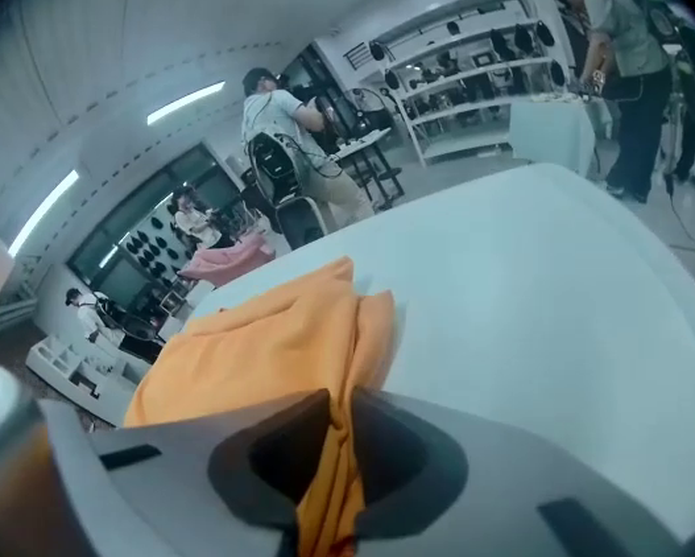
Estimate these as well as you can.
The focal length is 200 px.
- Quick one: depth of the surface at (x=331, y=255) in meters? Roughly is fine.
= 0.3
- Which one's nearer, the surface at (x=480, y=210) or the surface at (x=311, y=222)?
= surface at (x=480, y=210)
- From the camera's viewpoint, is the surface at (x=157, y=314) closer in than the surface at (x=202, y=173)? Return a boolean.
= True
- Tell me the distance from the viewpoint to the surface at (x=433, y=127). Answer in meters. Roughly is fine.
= 3.0
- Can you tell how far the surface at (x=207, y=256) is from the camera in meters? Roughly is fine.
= 1.8
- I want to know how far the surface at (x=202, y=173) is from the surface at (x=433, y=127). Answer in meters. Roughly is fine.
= 4.5
